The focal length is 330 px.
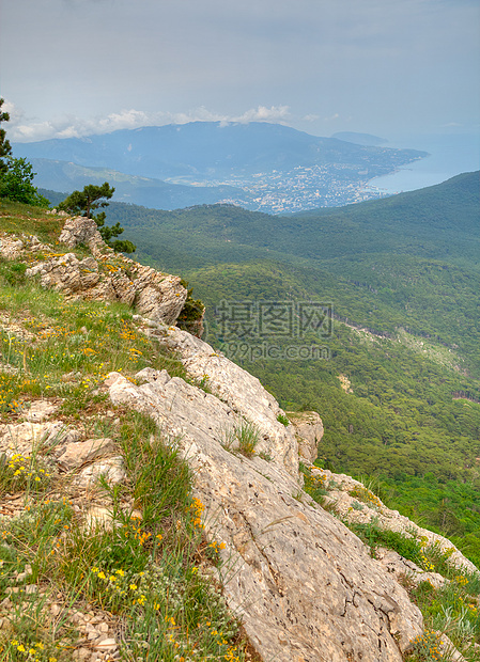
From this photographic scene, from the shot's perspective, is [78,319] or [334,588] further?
[78,319]

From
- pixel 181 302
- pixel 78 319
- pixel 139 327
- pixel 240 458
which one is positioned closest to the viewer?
pixel 240 458

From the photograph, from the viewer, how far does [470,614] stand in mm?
5316

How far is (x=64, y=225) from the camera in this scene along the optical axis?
1645 cm

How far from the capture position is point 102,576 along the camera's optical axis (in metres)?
2.02

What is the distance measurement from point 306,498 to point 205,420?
2667 millimetres

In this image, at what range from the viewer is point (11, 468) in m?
2.73

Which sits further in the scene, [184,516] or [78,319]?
[78,319]

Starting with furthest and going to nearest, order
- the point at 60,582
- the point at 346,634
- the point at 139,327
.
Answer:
the point at 139,327 → the point at 346,634 → the point at 60,582

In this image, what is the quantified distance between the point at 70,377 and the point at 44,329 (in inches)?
93.6

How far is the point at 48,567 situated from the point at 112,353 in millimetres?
3808

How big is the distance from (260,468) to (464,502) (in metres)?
63.5

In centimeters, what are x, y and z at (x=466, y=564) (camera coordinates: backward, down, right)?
(-811, 574, 556)

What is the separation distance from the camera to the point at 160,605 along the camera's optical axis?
217 cm

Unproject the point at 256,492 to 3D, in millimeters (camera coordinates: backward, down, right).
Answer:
(-4227, 2073, 205)

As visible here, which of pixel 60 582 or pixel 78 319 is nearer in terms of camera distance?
pixel 60 582

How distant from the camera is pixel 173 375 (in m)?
7.10

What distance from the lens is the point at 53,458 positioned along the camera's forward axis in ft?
10.0

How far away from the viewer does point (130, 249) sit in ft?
71.5

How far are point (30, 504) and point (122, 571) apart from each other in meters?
0.93

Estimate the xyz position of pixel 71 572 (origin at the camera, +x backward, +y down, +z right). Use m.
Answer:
(-2.12, 1.55, -1.08)

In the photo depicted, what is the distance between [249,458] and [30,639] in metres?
3.83

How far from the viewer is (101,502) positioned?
276cm
